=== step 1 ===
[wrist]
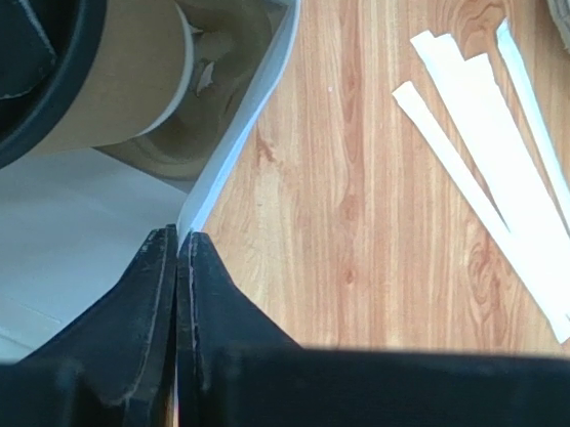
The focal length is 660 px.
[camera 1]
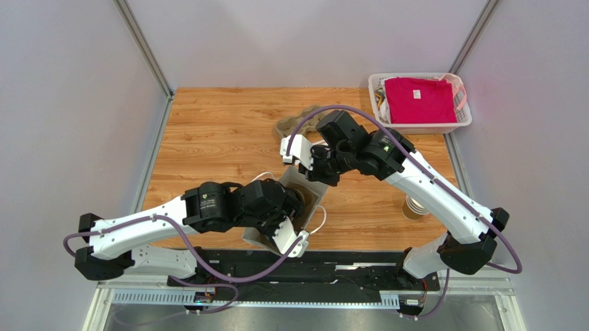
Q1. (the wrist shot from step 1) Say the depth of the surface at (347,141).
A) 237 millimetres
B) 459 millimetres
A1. B) 459 millimetres

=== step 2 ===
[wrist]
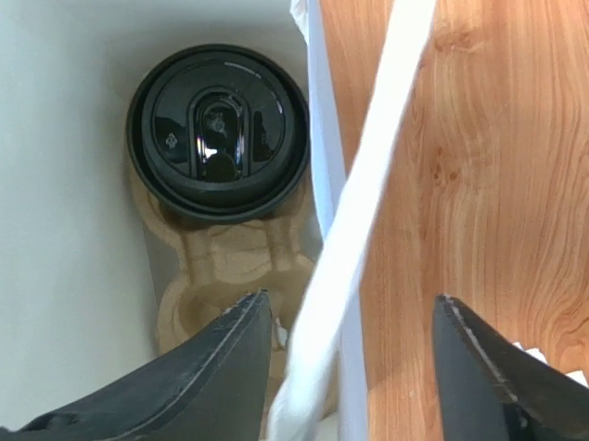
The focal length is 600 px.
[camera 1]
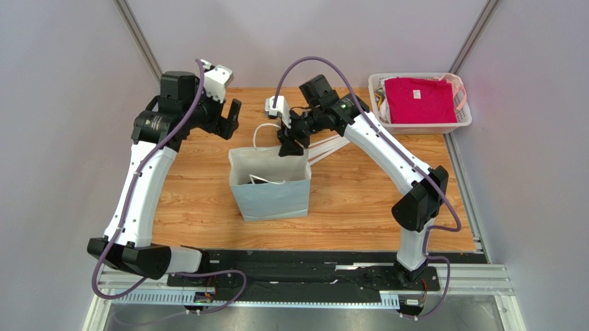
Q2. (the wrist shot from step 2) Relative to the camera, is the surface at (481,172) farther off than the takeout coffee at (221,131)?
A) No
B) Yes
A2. B) Yes

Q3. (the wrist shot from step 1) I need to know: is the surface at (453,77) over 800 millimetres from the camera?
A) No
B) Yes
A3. A) No

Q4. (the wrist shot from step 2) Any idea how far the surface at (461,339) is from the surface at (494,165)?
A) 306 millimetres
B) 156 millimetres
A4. A) 306 millimetres

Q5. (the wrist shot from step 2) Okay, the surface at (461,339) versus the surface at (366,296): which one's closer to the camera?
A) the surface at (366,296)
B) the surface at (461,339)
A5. B) the surface at (461,339)

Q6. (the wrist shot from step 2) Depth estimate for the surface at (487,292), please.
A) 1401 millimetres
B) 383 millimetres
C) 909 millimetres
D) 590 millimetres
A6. B) 383 millimetres

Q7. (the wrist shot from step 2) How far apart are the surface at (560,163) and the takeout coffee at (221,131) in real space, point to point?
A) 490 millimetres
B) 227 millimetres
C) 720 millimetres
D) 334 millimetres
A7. B) 227 millimetres

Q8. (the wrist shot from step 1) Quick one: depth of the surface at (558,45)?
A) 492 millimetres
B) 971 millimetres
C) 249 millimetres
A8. A) 492 millimetres

